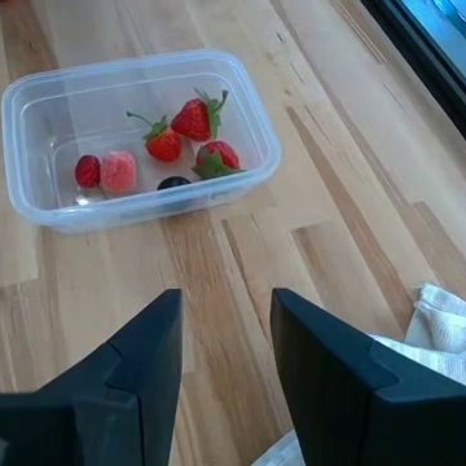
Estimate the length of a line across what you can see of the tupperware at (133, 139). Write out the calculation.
Physical size ≈ 18.1 cm
Opposite edges: (6, 162), (267, 116)
Size in pixels = sqrt((267 - 6)^2 + (162 - 116)^2) = 265 px
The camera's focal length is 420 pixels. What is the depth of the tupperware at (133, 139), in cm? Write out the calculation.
Distance = focal length * physical size / size in pixels = 420 * 18.1 / 265 = 28.7 cm
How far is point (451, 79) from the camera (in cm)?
38.6
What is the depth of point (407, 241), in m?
0.314
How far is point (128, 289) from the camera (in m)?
0.280
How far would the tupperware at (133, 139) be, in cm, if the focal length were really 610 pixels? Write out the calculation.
Distance = focal length * physical size / size in pixels = 610 * 18.1 / 265 = 41.7 cm
